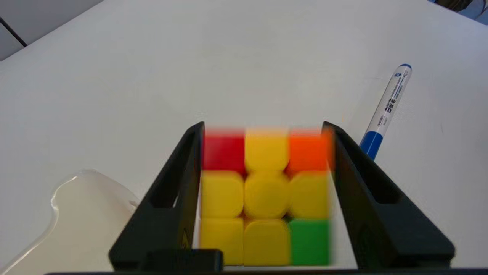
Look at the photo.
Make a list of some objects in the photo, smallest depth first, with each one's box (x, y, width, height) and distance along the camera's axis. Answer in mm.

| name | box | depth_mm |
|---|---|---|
| cream plastic object | [0, 170, 138, 105] | 198 |
| blue and white marker | [360, 64, 52, 96] | 227 |

